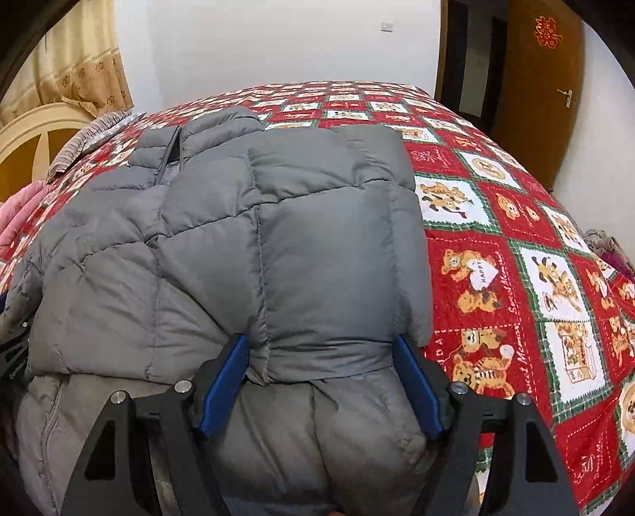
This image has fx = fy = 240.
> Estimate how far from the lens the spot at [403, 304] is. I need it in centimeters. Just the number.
10.9
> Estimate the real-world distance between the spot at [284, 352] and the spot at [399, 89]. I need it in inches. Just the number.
37.4
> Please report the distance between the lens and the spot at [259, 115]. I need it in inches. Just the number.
16.2
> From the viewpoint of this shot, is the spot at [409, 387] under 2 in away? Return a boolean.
False
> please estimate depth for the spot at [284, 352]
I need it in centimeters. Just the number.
10.8
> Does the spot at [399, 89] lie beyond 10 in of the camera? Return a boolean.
True
